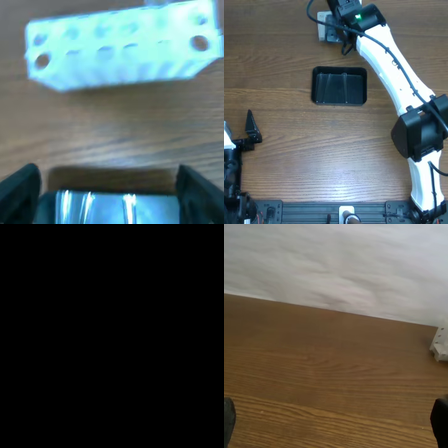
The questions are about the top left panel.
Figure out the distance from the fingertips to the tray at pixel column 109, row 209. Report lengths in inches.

Roughly 7.5 in.

